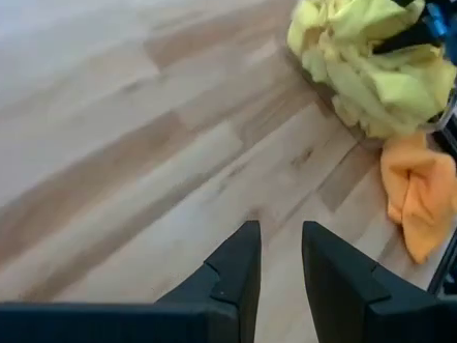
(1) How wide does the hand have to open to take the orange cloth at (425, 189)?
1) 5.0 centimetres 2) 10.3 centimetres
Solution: 2) 10.3 centimetres
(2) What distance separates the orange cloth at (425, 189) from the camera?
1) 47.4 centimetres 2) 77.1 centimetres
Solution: 1) 47.4 centimetres
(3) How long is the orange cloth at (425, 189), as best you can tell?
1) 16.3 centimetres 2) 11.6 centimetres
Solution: 1) 16.3 centimetres
